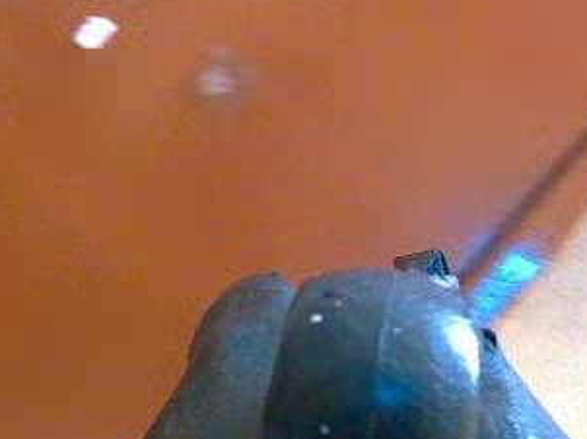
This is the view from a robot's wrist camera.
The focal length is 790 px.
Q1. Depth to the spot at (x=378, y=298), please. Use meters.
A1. about 0.063 m

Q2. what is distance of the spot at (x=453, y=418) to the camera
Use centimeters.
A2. about 6.0 cm

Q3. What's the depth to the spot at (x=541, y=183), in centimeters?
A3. about 56.8 cm

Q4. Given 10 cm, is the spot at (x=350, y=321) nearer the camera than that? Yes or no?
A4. yes

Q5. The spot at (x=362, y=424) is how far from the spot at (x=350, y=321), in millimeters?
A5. about 8 mm

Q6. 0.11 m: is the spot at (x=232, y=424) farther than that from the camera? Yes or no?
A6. no

